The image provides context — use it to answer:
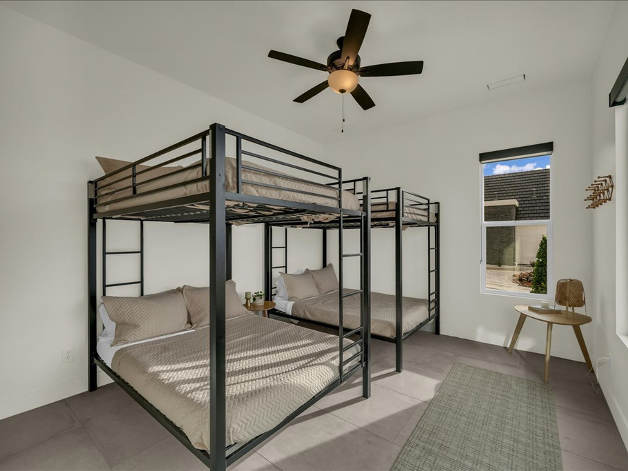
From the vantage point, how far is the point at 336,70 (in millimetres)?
2205

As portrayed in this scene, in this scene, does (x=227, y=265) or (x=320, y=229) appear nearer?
(x=227, y=265)

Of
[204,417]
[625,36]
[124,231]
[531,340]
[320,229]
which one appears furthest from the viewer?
[320,229]

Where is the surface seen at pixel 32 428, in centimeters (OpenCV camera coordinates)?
(-196, 135, 206)

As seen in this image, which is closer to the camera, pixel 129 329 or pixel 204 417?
pixel 204 417

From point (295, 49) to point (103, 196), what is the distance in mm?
2059

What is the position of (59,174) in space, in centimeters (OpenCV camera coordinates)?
(-210, -51, 244)

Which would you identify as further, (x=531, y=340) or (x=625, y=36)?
(x=531, y=340)

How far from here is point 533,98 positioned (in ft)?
10.9

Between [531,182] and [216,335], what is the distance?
386cm

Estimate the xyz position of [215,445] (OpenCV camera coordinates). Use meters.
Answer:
(-0.45, 0.97, 1.35)

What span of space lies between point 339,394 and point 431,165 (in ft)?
10.4

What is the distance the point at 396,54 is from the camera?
2629 mm

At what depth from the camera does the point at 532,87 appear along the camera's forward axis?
3267 millimetres

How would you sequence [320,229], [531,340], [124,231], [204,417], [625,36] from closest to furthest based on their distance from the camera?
[204,417] < [625,36] < [124,231] < [531,340] < [320,229]

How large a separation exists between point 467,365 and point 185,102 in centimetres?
413

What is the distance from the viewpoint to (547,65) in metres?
2.84

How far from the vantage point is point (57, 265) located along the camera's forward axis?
2426 mm

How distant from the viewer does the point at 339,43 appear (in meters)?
2.25

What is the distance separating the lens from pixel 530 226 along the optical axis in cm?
344

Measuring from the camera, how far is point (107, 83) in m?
2.67

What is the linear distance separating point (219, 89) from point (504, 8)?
2739mm

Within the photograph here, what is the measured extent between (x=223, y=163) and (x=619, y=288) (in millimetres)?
2762
